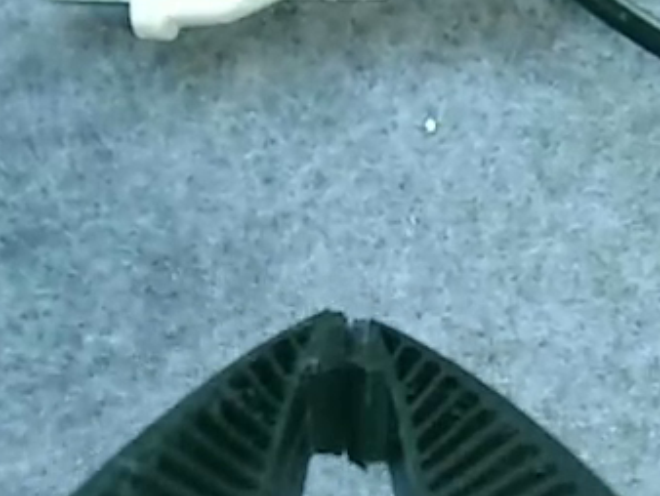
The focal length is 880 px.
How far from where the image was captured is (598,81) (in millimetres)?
153

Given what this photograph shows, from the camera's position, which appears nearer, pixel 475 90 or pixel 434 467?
pixel 434 467

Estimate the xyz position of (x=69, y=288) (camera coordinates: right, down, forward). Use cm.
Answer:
(-4.3, 0.6, 15.3)

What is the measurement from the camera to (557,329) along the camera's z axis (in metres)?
0.160

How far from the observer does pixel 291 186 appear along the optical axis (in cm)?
15.3

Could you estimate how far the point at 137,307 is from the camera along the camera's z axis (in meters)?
0.154

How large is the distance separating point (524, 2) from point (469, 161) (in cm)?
3.0

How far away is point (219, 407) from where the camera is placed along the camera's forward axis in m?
0.108

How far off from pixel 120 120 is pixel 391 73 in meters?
0.046

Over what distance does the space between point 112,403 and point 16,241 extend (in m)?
0.031

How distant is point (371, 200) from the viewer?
0.154 meters

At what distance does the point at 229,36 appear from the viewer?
5.81 inches

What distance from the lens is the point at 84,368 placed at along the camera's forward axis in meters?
0.155

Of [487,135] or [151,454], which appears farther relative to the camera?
[487,135]

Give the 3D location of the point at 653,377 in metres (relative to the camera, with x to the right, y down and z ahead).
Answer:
(0.060, 0.024, 0.162)

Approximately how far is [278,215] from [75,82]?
0.130 feet

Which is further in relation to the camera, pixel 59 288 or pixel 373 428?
pixel 59 288

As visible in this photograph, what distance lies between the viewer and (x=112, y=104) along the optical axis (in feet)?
0.487

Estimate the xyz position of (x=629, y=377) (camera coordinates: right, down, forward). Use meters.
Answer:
(0.056, 0.024, 0.162)

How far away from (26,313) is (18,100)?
0.035 metres

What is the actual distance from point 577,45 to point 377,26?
0.036m
